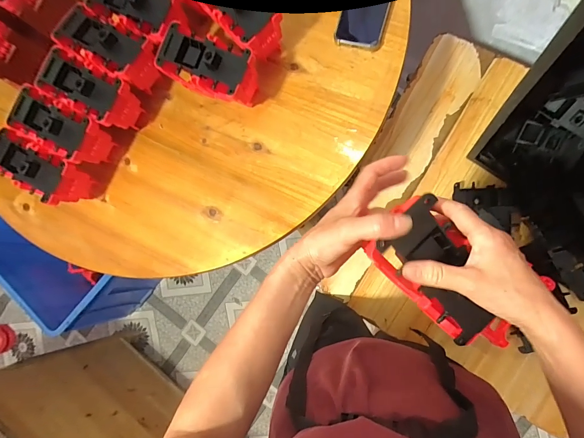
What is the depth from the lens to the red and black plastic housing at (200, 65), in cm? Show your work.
Edges: (159, 47), (258, 86)
Physical size across the view ~ 18.2 cm
Apparent size = sqrt((258 - 159)**2 + (86 - 47)**2) = 106 px
Focal length ~ 320 px
Depth = focal length * physical size / apparent size = 320 * 18.2 / 106 = 54.9 cm
